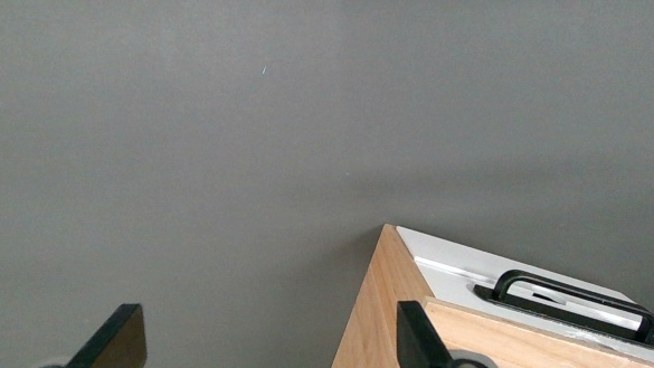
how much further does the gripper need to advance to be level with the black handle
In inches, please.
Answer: 10.1
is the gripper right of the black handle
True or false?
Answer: false
